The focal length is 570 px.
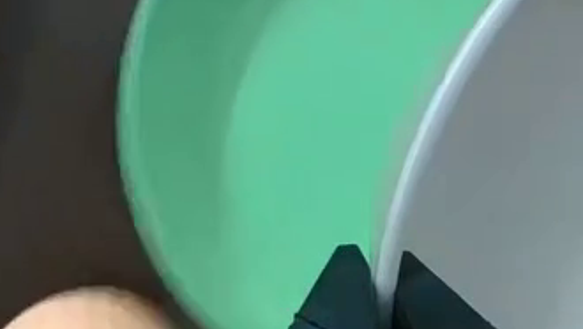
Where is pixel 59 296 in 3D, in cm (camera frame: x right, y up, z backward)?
(-10.0, -5.7, -25.3)

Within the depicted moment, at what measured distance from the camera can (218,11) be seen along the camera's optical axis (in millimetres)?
251

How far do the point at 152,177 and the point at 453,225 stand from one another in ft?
0.450

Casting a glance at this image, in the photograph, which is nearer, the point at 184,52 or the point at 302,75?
the point at 184,52

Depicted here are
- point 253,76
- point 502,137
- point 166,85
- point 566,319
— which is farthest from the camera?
point 253,76

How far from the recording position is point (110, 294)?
0.825ft

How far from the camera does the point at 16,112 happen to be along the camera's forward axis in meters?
0.246

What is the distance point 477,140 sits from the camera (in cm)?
12.0

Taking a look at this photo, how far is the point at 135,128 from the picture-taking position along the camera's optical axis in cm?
22.3

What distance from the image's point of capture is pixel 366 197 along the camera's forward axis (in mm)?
296

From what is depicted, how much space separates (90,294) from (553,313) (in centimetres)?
18.6

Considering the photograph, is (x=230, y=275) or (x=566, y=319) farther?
(x=230, y=275)

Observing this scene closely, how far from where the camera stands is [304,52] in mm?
276

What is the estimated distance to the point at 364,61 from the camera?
28.8 cm

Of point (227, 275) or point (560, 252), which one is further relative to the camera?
point (227, 275)

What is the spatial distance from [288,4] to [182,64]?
6.2 cm

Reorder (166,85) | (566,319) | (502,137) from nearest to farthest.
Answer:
(502,137)
(566,319)
(166,85)

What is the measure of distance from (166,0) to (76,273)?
12.5 centimetres

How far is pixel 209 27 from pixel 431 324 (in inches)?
7.91

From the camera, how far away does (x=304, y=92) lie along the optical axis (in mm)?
279

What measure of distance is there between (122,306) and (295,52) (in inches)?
5.40

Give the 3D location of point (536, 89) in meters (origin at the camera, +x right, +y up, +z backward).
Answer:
(0.054, 0.016, -0.122)

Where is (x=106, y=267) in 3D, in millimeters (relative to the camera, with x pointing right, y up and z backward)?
(-83, -47, -264)
